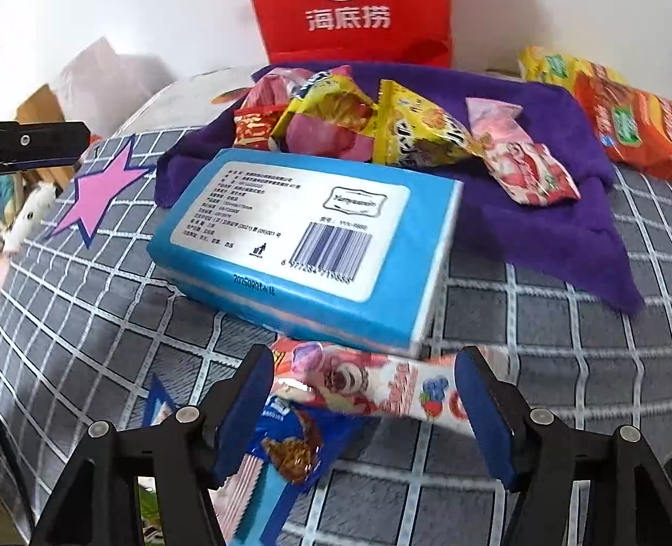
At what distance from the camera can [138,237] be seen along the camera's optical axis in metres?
0.254

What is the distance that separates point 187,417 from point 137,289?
191 mm

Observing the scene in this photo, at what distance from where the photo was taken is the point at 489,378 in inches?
3.38

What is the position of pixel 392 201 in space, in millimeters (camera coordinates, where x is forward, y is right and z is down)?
(147, 26, -33)

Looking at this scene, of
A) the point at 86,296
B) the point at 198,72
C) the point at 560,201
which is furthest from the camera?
the point at 198,72

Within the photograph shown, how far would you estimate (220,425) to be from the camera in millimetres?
70

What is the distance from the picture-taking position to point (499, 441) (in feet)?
0.222

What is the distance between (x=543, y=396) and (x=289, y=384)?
0.424ft

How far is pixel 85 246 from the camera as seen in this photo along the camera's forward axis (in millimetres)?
265

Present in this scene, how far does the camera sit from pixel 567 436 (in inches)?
2.28

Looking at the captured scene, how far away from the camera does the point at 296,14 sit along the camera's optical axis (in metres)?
0.287

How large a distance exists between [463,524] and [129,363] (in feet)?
0.718

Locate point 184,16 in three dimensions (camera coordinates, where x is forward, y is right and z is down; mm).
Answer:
(393, -279, -442)

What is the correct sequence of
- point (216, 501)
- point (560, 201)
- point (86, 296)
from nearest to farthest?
point (216, 501) → point (560, 201) → point (86, 296)

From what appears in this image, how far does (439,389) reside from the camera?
120 mm

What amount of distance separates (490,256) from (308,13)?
0.327 metres

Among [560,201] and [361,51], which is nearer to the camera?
[560,201]

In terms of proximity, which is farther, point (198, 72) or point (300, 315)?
point (198, 72)

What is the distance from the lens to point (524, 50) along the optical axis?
0.302 metres

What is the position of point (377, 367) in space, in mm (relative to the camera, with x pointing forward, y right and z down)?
(130, 17, 39)

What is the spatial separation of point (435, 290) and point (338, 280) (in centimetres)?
3.9

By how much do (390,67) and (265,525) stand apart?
1.313 ft

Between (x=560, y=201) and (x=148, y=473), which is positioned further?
(x=560, y=201)
